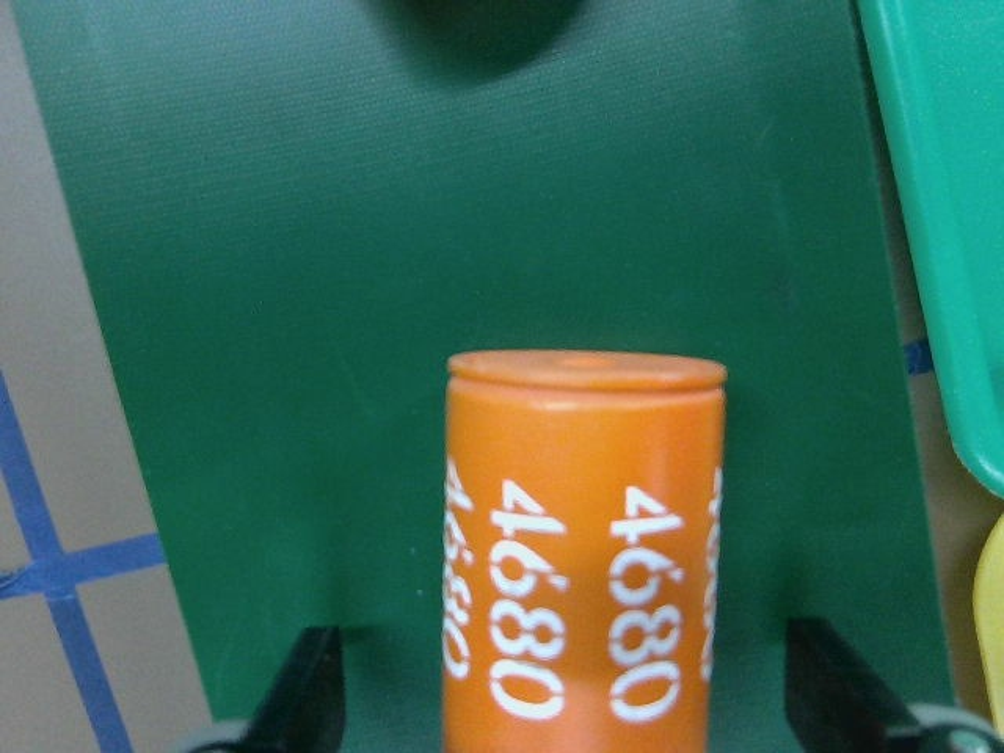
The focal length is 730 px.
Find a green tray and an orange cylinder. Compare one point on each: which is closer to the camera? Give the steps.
Green tray: at (935, 50), depth: about 19.3 cm
Orange cylinder: at (584, 454), depth: about 10.4 cm
Comparison: 10.4 < 19.3
Closer to the camera: orange cylinder
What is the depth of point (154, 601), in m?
0.220
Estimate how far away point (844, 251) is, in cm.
13.6
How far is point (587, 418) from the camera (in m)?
0.104
